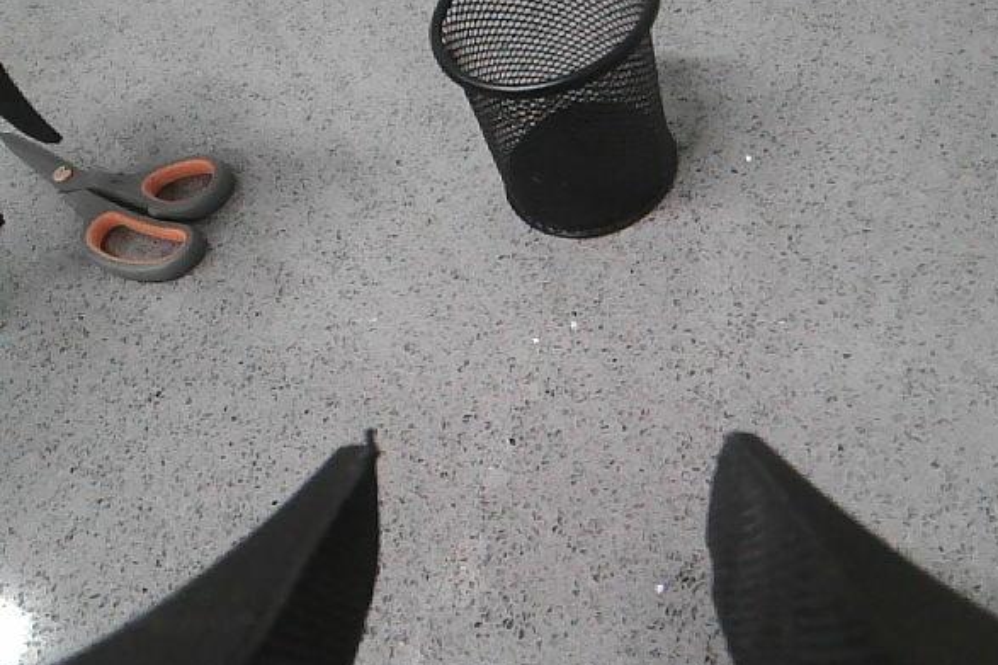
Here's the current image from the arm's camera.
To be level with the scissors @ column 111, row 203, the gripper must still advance 13.2 inches.
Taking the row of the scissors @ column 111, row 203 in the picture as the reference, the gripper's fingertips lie below it.
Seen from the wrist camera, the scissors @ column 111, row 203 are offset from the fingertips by 9.0 inches left.
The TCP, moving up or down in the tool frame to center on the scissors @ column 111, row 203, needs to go 2.0 inches down.
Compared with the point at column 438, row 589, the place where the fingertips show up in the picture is higher.
